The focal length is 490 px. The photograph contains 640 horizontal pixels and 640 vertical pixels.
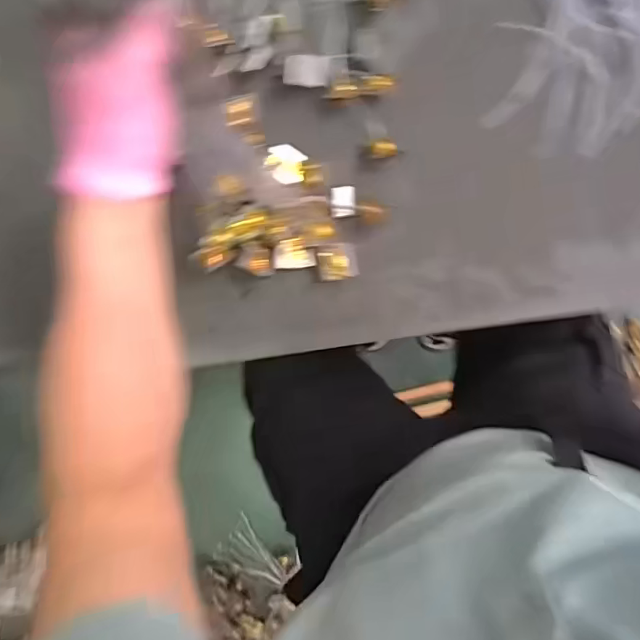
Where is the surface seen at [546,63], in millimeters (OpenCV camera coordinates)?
(235, -268, 471)

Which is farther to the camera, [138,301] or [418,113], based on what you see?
[418,113]

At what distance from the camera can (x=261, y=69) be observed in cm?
52.5

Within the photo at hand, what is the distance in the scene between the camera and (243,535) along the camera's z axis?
1333 mm

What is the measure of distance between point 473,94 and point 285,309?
12.21 inches

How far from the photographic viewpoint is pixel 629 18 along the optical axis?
1.495 feet

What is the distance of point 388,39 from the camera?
49.6 cm

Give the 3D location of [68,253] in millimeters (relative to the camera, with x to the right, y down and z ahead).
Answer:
(-143, -41, 282)

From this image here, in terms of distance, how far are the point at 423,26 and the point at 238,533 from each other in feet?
4.046

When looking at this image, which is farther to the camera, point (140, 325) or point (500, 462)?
point (500, 462)

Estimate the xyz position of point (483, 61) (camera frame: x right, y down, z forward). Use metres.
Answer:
(0.175, -0.280, 0.489)

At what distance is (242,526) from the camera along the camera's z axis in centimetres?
133.8

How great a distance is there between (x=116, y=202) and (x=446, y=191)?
361 mm

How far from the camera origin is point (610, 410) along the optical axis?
0.496 meters

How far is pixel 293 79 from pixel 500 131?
230 mm

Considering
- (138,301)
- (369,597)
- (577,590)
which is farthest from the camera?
(138,301)

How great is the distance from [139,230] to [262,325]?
25.7 centimetres

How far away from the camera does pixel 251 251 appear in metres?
0.522

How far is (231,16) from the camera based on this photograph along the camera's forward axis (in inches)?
20.81

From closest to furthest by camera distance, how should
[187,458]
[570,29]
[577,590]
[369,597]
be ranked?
[577,590], [369,597], [570,29], [187,458]

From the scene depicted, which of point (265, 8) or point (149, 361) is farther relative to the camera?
point (265, 8)

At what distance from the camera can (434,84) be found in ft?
1.651

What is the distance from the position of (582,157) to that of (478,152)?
103mm
